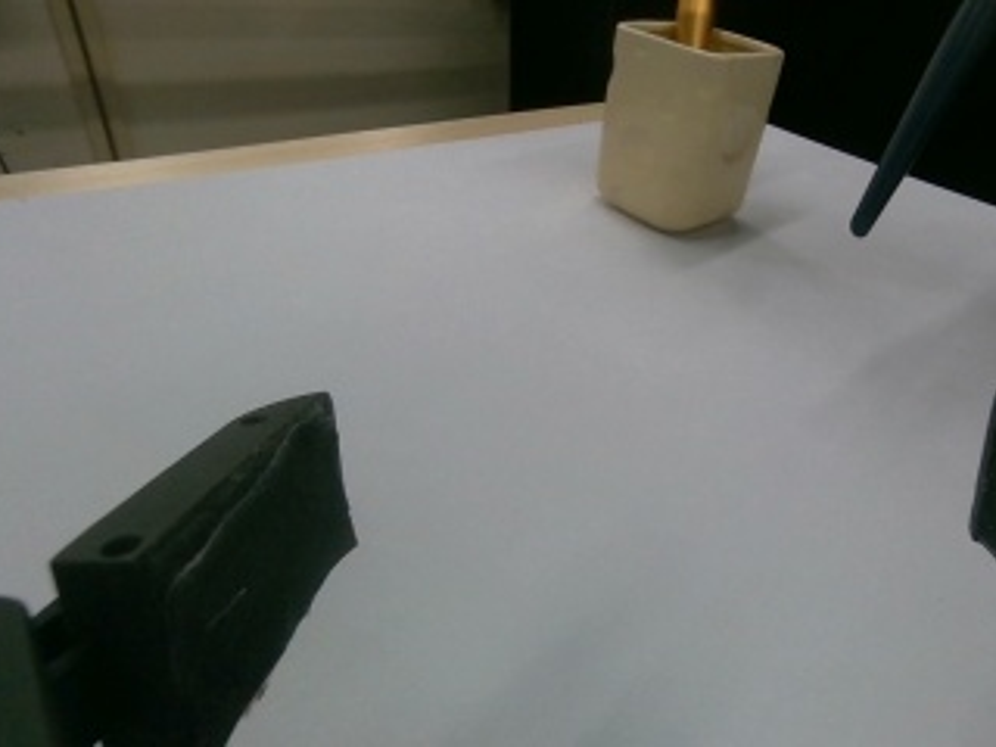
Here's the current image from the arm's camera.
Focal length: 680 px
Planning a pinch grasp on the cream square cup: how wide is it?
=> Approximately 9.4 centimetres
what is distance of the cream square cup to the camera
=> Approximately 37.4 centimetres
